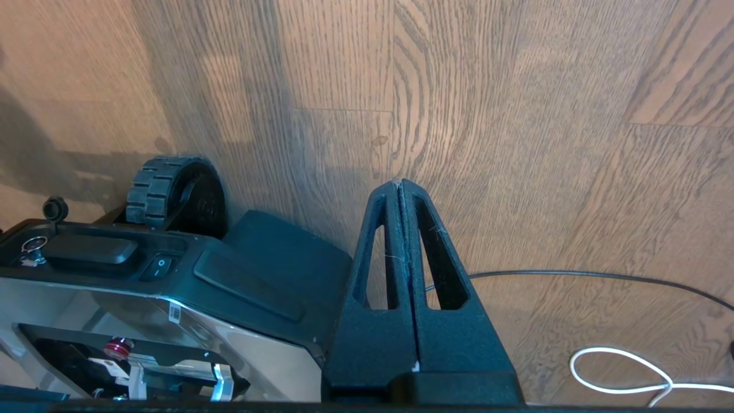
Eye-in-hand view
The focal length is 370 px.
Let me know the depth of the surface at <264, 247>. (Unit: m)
roughly 0.495m
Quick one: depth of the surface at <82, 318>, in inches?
roughly 15.5in
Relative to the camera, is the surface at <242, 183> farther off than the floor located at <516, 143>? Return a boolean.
true
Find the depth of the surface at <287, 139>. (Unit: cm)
roughly 48.8cm
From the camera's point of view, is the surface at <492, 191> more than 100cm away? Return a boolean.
false
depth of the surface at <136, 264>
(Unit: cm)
roughly 35.8cm
